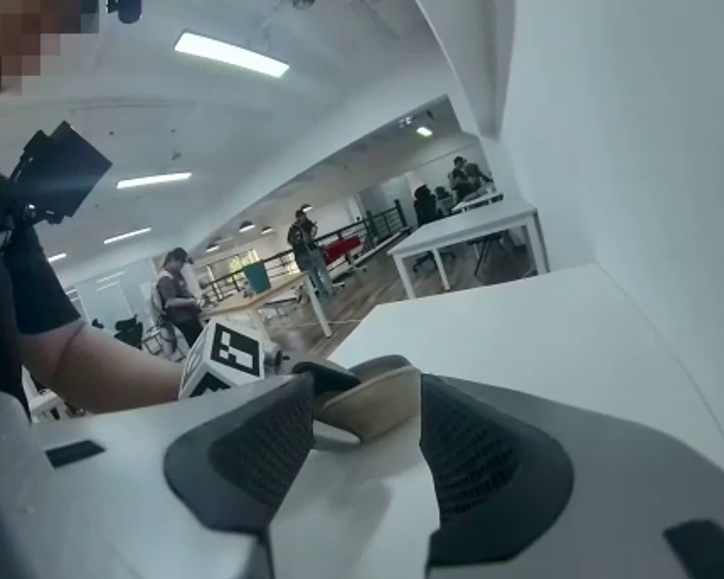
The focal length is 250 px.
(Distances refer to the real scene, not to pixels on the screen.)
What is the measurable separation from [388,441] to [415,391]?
0.078 m

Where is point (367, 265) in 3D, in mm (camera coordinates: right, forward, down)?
(129, 5553, -532)

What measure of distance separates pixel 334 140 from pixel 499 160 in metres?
2.364

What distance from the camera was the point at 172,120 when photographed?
2740 mm

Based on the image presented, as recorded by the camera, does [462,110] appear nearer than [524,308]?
No

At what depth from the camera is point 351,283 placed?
4.804 metres

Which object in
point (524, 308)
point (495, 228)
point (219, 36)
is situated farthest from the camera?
point (219, 36)

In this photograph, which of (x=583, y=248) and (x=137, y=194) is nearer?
(x=583, y=248)

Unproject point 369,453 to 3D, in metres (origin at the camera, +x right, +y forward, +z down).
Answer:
(0.010, 0.315, 0.219)

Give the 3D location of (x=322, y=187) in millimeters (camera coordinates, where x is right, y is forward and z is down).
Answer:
(-813, 4864, -2062)

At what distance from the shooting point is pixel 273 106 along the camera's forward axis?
354.4 centimetres

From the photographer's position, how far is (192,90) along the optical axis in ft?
7.647

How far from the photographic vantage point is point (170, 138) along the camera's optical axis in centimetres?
315.6

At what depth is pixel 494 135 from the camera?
241.7 centimetres

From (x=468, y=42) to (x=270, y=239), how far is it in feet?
16.931

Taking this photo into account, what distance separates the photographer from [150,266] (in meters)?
4.888

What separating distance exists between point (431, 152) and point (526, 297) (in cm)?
492.9

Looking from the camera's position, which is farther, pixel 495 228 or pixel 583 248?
pixel 495 228

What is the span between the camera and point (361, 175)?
15.812 ft

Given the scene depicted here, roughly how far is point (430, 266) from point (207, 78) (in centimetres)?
413.8

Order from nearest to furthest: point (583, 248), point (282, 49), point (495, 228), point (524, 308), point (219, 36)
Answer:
point (524, 308), point (583, 248), point (495, 228), point (219, 36), point (282, 49)

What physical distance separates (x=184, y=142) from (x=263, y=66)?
8.715ft

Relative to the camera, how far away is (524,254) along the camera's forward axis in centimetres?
271.0
